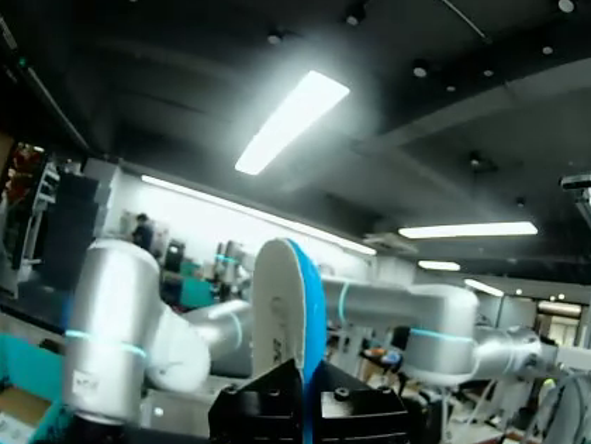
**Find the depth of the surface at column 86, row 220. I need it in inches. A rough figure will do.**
59 in

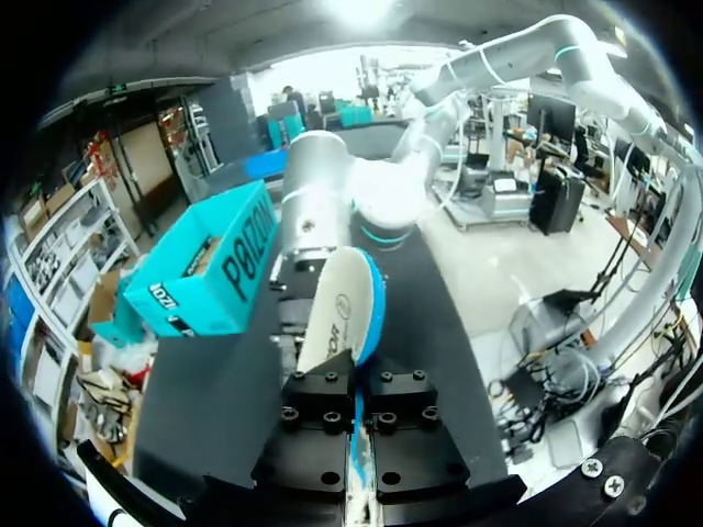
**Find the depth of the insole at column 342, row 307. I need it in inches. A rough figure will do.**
5 in

